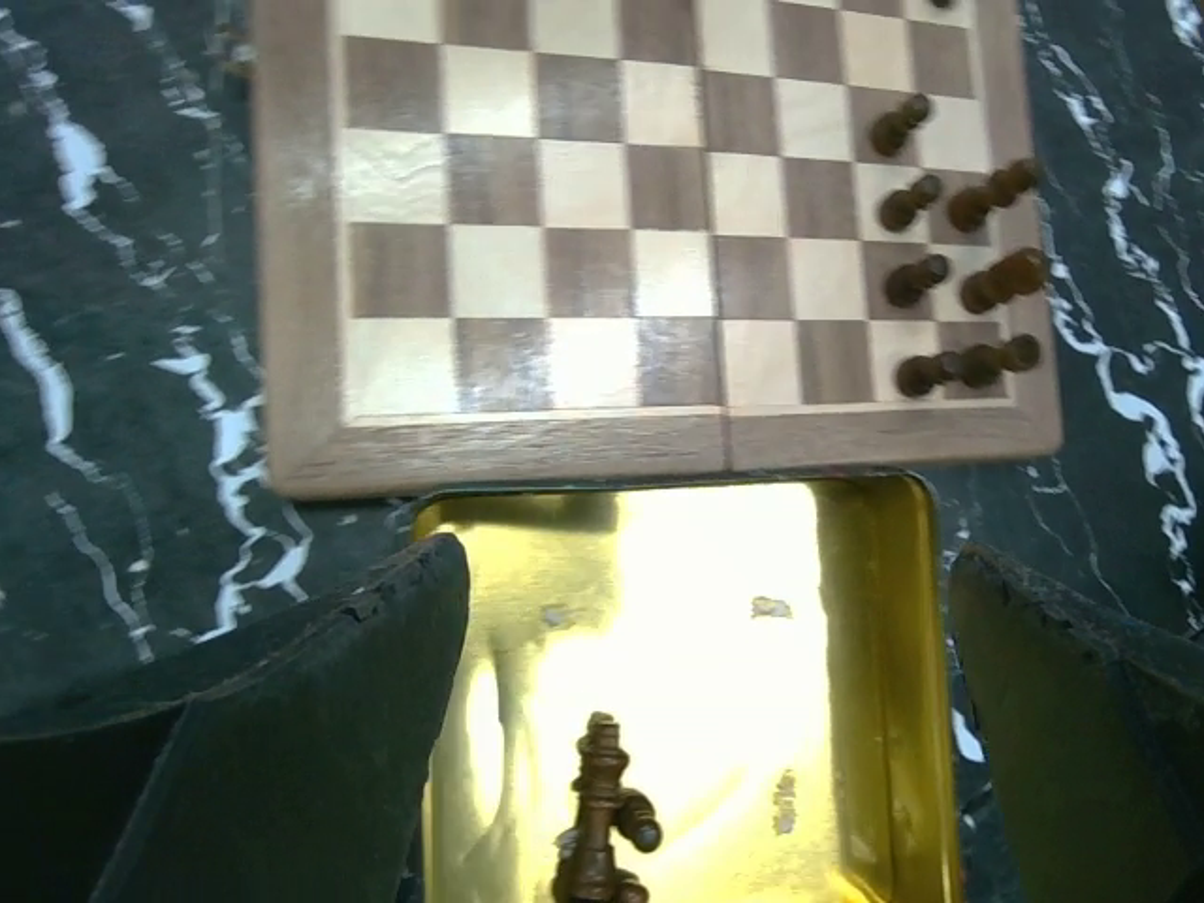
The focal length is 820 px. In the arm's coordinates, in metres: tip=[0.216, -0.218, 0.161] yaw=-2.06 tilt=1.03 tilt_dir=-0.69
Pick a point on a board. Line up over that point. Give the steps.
Board: at (576, 245)
Spot straight below the gripper: (580, 556)
Error right in the image ~ -0.008 m
Error up in the image ~ 0.104 m
Image right, in the arm's axes = (cos(yaw), sin(yaw)) = (cos(-2.06), sin(-2.06)) = (-0.470, -0.883)
Image up, in the arm's axes = (-sin(yaw), cos(yaw)) = (0.883, -0.470)
Move = error right * image right + error up * image up = -0.008 * (-0.470, -0.883) + 0.104 * (0.883, -0.470) = (0.096, -0.042) m
Goal = tip + move = (0.216, -0.218) + (0.096, -0.042) = (0.312, -0.260) m
Length of the move = sqrt(0.096**2 + (-0.042)**2) = 0.105 m
Lined up already (within 0.02 m)? 0.105 >= 0.02, so no
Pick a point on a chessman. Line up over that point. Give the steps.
Chessman: at (614, 807)
Spot straight below the gripper: (580, 556)
Error right in the image ~ 0.012 m
Error up in the image ~ -0.082 m
Image right, in the arm's axes = (cos(yaw), sin(yaw)) = (cos(-2.06), sin(-2.06)) = (-0.470, -0.883)
Image up, in the arm's axes = (-sin(yaw), cos(yaw)) = (0.883, -0.470)
Move = error right * image right + error up * image up = 0.012 * (-0.470, -0.883) + (-0.082) * (0.883, -0.470) = (-0.078, 0.028) m
Goal = tip + move = (0.216, -0.218) + (-0.078, 0.028) = (0.138, -0.190) m
Length of the move = sqrt((-0.078)**2 + 0.028**2) = 0.083 m
Lined up already (within 0.02 m)? 0.083 >= 0.02, so no
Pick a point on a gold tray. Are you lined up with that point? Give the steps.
Gold tray: at (713, 612)
Spot straight below the gripper: (580, 556)
Error right in the image ~ 0.049 m
Error up in the image ~ -0.019 m
Image right, in the arm's axes = (cos(yaw), sin(yaw)) = (cos(-2.06), sin(-2.06)) = (-0.470, -0.883)
Image up, in the arm's axes = (-sin(yaw), cos(yaw)) = (0.883, -0.470)
Move = error right * image right + error up * image up = 0.049 * (-0.470, -0.883) + (-0.019) * (0.883, -0.470) = (-0.040, -0.034) m
Goal = tip + move = (0.216, -0.218) + (-0.040, -0.034) = (0.176, -0.252) m
Length of the move = sqrt((-0.040)**2 + (-0.034)**2) = 0.052 m
Lined up (within 0.02 m)? 0.052 >= 0.02, so no
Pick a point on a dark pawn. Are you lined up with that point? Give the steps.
Dark pawn: at (913, 277)
Spot straight below the gripper: (580, 556)
Error right in the image ~ 0.110 m
Error up in the image ~ 0.100 m
Image right, in the arm's axes = (cos(yaw), sin(yaw)) = (cos(-2.06), sin(-2.06)) = (-0.470, -0.883)
Image up, in the arm's axes = (-sin(yaw), cos(yaw)) = (0.883, -0.470)
Move = error right * image right + error up * image up = 0.110 * (-0.470, -0.883) + 0.100 * (0.883, -0.470) = (0.037, -0.144) m
Goal = tip + move = (0.216, -0.218) + (0.037, -0.144) = (0.253, -0.362) m
Length of the move = sqrt(0.037**2 + (-0.144)**2) = 0.149 m
Lined up (within 0.02 m)? 0.149 >= 0.02, so no
